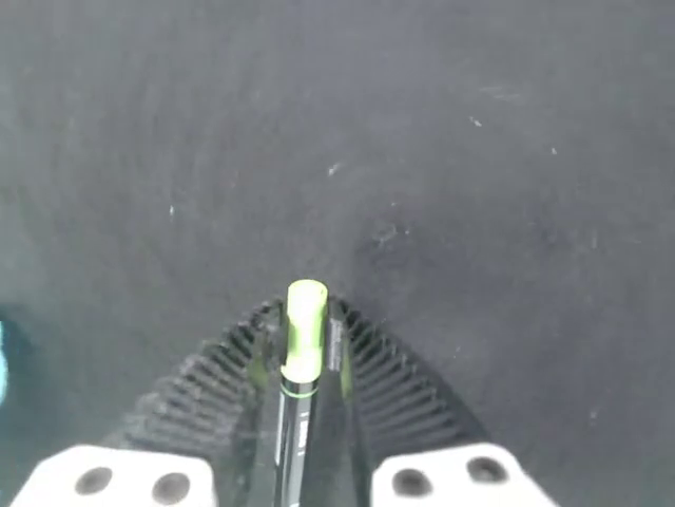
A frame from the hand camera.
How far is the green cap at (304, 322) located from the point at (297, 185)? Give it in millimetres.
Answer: 45 millimetres
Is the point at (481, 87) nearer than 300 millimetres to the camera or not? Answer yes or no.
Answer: yes
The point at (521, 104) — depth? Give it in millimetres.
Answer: 143 millimetres
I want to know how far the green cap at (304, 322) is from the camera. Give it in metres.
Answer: 0.126 metres
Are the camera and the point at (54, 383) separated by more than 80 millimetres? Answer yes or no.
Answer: yes
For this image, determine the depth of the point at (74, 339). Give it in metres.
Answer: 0.157 metres
